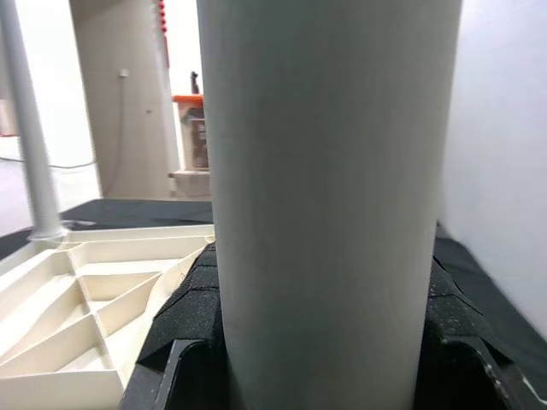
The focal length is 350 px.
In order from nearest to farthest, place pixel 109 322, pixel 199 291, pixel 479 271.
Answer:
pixel 199 291
pixel 109 322
pixel 479 271

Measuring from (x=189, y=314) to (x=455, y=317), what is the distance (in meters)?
0.048

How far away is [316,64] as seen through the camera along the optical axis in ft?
0.160

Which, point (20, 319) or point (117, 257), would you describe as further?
point (117, 257)

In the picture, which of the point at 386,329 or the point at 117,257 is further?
the point at 117,257

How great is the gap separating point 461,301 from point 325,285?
0.031 m

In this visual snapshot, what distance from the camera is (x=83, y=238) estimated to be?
51.4 cm

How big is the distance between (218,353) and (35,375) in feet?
0.907

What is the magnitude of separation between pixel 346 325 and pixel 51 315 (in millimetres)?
399

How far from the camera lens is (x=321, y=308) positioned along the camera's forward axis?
5.4cm

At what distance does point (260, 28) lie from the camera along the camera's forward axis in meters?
0.049

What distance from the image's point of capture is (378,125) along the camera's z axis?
0.052m

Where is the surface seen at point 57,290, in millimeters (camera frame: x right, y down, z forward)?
(-277, 110, 422)

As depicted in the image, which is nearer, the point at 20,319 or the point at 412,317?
the point at 412,317

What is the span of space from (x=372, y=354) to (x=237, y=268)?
26 millimetres

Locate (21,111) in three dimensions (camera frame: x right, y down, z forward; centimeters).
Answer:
(-37.9, -13.5, 49.5)

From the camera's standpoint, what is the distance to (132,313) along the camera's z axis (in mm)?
355

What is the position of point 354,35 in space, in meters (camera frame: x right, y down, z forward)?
(0.011, -0.024, 0.048)

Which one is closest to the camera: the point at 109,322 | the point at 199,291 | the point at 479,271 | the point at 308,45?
the point at 308,45

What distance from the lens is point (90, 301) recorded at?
0.377m

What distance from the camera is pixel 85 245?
0.496 meters

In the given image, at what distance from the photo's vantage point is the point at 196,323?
6.1cm
